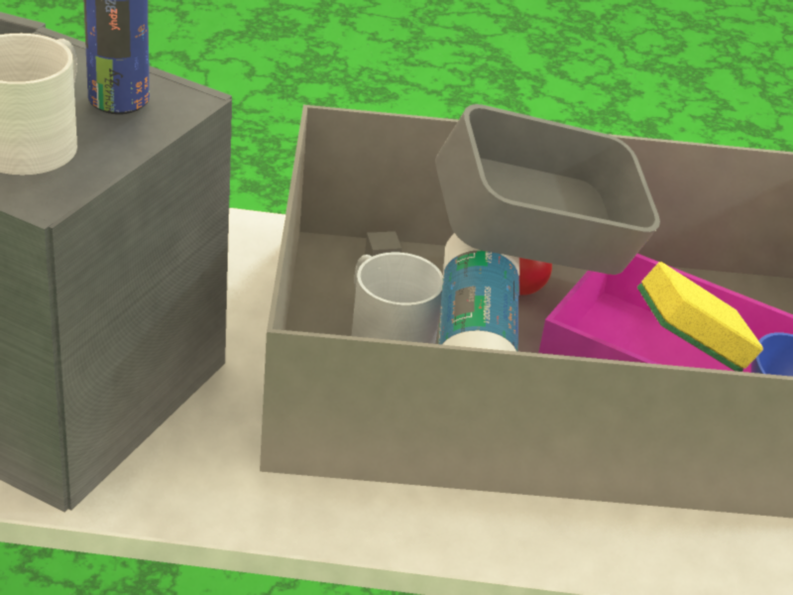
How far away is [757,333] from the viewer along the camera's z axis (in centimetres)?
150.3

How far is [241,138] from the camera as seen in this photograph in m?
3.022

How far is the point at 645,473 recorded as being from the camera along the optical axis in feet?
4.268

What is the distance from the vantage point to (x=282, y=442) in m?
1.290

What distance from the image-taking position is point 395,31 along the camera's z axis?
3.498 metres

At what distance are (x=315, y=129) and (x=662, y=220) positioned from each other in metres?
0.413

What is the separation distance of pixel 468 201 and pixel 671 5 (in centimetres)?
262.4

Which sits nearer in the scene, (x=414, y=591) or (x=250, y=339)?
(x=414, y=591)

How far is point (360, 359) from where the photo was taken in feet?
4.023

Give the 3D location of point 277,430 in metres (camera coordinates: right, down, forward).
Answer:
(-0.110, 0.123, 1.281)

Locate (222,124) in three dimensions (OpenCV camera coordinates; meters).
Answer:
(-0.156, -0.155, 1.245)

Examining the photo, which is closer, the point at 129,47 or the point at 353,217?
the point at 129,47

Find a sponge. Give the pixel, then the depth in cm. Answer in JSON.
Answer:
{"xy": [699, 317], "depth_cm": 128.8}

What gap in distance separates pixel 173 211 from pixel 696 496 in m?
0.556

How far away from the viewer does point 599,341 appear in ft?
4.620

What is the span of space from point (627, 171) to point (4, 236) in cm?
67.1

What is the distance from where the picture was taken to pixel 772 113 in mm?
3342

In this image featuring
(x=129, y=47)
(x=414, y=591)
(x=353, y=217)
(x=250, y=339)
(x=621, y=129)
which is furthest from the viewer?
(x=621, y=129)

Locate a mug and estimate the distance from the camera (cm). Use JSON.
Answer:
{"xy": [396, 287], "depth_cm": 146.2}
